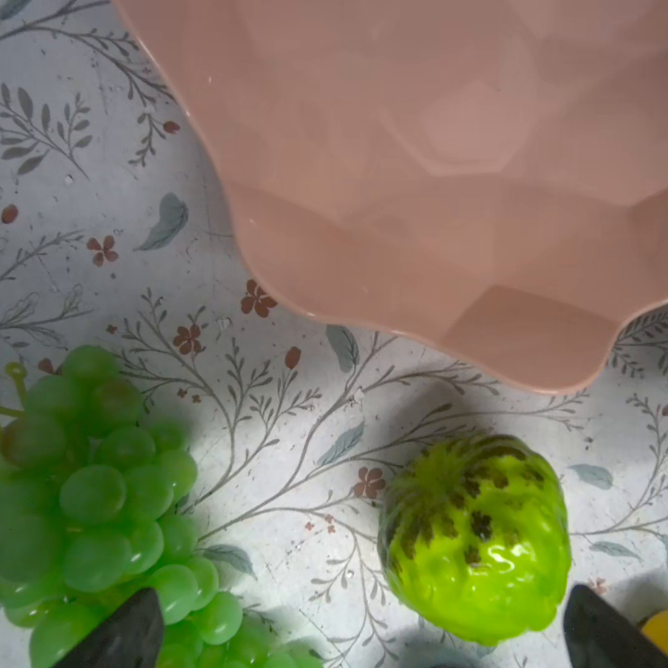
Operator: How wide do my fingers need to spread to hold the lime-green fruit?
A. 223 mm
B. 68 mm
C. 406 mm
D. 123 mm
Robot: B. 68 mm
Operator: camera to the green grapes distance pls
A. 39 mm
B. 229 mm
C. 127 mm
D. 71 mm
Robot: C. 127 mm
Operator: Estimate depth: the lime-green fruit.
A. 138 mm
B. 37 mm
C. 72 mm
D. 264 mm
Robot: A. 138 mm
